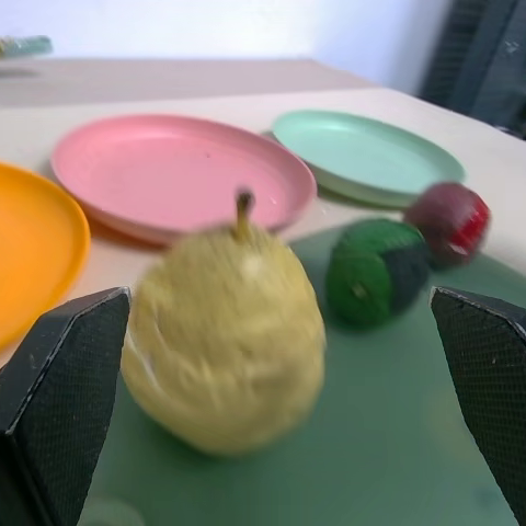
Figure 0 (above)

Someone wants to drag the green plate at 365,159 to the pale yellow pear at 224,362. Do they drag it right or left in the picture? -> left
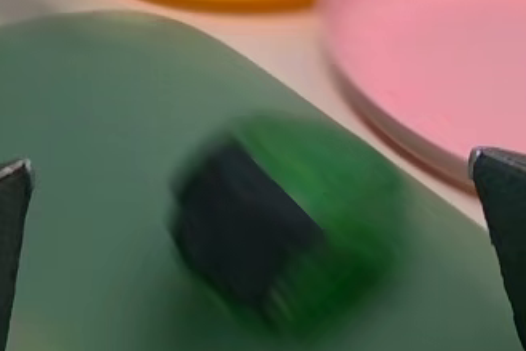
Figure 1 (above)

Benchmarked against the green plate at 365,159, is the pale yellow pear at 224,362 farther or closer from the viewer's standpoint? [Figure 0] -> closer
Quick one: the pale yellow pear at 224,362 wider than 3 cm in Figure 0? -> yes
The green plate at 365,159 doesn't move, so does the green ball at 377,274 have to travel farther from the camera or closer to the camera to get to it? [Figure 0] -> farther
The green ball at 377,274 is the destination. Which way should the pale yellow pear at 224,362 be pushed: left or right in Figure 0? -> right
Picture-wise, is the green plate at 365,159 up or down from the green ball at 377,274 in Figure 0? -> up
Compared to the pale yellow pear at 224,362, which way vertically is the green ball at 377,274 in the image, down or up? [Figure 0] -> up
